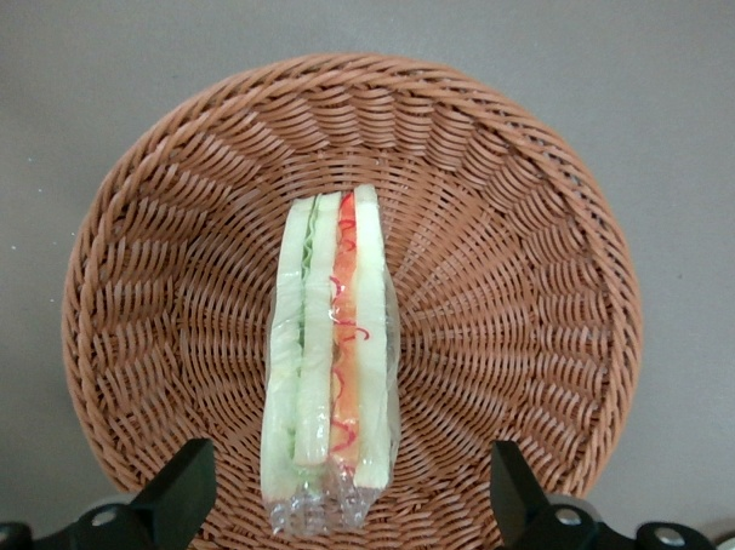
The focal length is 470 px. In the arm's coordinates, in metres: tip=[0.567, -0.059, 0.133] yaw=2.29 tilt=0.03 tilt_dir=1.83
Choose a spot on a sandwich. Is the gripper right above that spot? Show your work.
Sandwich: pixel (331, 364)
Where the gripper would land: (357, 431)
Gap right in the image ~ -0.011 m
Gap up in the image ~ 0.021 m
Image right, in the arm's axes = (cos(yaw), sin(yaw)) = (cos(2.29), sin(2.29)) = (-0.659, 0.752)
Image up, in the arm's axes = (-sin(yaw), cos(yaw)) = (-0.752, -0.659)
Move = gap right * image right + gap up * image up = -0.011 * (-0.659, 0.752) + 0.021 * (-0.752, -0.659) = (-0.009, -0.022) m
New position = tip + move = (0.567, -0.059) + (-0.009, -0.022) = (0.558, -0.081) m
Length of the move = sqrt((-0.009)**2 + (-0.022)**2) = 0.024 m
Lined up (within 0.02 m)? 0.024 >= 0.02, so no
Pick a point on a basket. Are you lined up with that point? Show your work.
Basket: pixel (523, 303)
Where the gripper would land: (357, 431)
Gap right in the image ~ 0.094 m
Gap up in the image ~ 0.027 m
Image right, in the arm's axes = (cos(yaw), sin(yaw)) = (cos(2.29), sin(2.29)) = (-0.659, 0.752)
Image up, in the arm's axes = (-sin(yaw), cos(yaw)) = (-0.752, -0.659)
Move = gap right * image right + gap up * image up = 0.094 * (-0.659, 0.752) + 0.027 * (-0.752, -0.659) = (-0.082, 0.053) m
New position = tip + move = (0.567, -0.059) + (-0.082, 0.053) = (0.485, -0.006) m
Length of the move = sqrt((-0.082)**2 + 0.053**2) = 0.098 m
Lined up (within 0.02 m)? 0.098 >= 0.02, so no
